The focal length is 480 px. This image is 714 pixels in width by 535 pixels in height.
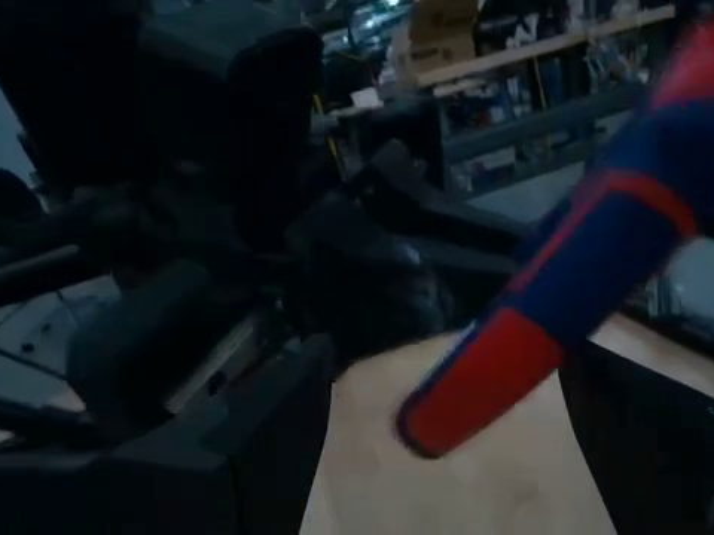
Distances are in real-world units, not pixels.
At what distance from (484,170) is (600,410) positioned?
2459mm

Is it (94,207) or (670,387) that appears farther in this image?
(94,207)

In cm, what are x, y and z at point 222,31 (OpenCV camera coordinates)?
(-4.3, -7.6, 16.0)

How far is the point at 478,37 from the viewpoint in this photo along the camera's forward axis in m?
2.083

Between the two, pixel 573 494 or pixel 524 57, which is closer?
pixel 573 494

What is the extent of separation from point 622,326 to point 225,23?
1.318 feet

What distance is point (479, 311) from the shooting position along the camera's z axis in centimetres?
15.0

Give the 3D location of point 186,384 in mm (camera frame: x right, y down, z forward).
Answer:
(-43, 30, 127)

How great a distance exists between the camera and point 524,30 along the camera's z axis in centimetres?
210.7

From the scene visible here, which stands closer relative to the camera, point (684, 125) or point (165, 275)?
point (684, 125)

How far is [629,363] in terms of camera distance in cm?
8.5

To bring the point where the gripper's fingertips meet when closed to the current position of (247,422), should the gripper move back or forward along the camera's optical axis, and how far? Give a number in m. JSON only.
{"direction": "back", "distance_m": 0.040}

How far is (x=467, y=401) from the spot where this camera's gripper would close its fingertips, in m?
0.017

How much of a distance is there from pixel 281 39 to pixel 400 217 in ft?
0.240

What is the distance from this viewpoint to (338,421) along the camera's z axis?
0.418m

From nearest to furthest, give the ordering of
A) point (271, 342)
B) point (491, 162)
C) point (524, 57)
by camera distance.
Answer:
point (271, 342) < point (524, 57) < point (491, 162)

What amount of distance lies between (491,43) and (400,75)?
0.429 m

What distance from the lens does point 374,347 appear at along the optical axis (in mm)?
164

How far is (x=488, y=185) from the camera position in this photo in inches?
94.09

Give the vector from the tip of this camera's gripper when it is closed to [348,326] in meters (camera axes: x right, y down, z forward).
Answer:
(-0.023, 0.000, 0.052)

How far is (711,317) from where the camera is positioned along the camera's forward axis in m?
0.357

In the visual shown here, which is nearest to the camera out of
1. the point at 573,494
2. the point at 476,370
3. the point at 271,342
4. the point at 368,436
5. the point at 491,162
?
the point at 476,370

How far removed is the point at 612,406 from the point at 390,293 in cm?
8.2

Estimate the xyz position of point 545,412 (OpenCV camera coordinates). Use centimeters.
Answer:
(14.2, 10.9, 35.1)

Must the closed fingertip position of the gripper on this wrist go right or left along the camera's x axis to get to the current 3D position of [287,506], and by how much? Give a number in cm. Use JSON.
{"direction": "left", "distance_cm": 3.1}

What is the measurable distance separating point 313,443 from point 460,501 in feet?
0.833

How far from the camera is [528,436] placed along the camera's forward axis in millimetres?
334
